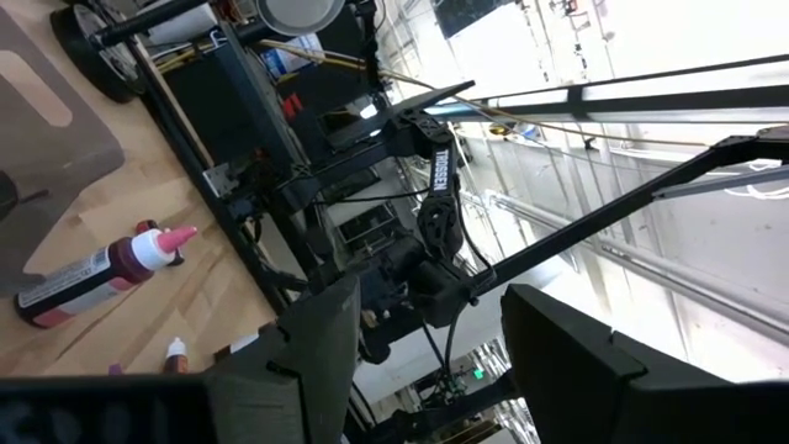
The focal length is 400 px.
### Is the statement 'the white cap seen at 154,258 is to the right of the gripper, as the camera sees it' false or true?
False.

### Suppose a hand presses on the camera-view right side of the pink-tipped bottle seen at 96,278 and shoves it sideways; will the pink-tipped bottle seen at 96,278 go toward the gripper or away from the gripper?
Away from the gripper.

